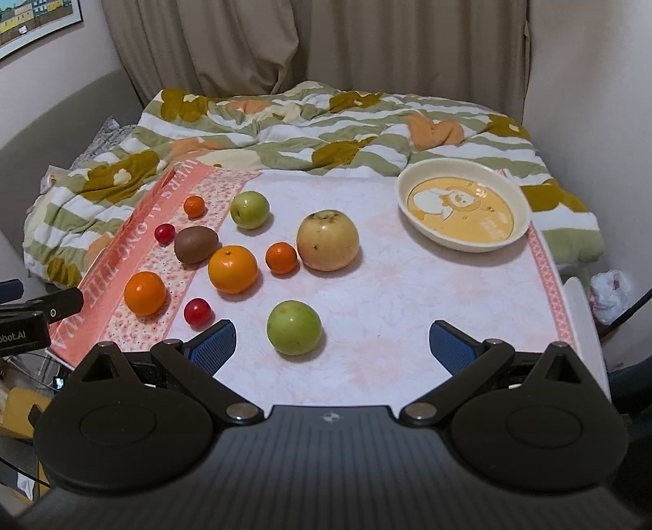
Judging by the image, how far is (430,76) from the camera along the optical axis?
1.27 m

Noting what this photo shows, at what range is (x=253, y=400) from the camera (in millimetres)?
260

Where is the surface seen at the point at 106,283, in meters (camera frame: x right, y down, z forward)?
(-0.336, 0.049, 0.365)

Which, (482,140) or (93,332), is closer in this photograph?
(93,332)

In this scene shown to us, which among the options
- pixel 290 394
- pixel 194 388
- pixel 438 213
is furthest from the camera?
pixel 438 213

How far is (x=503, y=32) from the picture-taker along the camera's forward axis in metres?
0.98

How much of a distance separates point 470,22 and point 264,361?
1.57 meters

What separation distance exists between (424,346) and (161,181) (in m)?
0.53

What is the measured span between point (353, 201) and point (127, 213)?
79.3 cm

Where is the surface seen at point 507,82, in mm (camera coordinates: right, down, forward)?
(888, -841, 1161)

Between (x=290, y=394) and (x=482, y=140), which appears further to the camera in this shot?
(x=482, y=140)

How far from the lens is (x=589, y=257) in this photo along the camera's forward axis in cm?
48.7

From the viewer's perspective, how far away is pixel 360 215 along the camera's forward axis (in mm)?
427

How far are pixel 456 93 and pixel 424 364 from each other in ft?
4.92

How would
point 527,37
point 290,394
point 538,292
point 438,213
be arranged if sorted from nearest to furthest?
point 290,394 < point 538,292 < point 438,213 < point 527,37

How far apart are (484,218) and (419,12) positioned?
4.047 ft

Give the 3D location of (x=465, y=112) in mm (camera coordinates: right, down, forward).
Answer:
(563, -577, 1085)

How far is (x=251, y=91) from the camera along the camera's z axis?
1366 millimetres

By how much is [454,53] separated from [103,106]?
1.80m

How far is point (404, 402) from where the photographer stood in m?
0.25

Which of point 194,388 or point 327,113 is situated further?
point 327,113

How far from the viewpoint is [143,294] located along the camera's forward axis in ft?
1.03

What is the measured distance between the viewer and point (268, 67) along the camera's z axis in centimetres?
126.9
